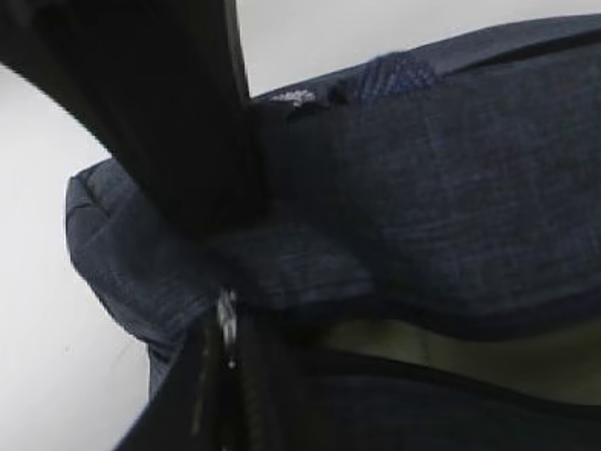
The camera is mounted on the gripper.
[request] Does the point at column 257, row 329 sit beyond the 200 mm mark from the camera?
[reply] no
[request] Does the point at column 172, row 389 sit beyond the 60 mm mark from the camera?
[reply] yes
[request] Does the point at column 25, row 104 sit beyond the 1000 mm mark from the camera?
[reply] no
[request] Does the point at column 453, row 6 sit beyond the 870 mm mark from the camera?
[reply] no
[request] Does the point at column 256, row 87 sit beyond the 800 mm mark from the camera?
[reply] no
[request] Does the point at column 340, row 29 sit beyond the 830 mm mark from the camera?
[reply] no
